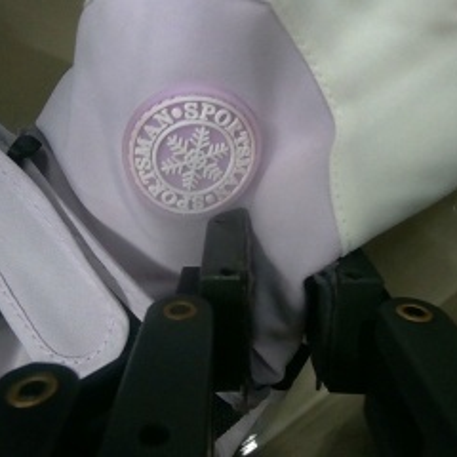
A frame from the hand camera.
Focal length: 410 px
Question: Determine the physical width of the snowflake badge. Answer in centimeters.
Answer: My estimate is 2.6 cm.

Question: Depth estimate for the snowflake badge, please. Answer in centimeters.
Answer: Close to 8.0 cm.

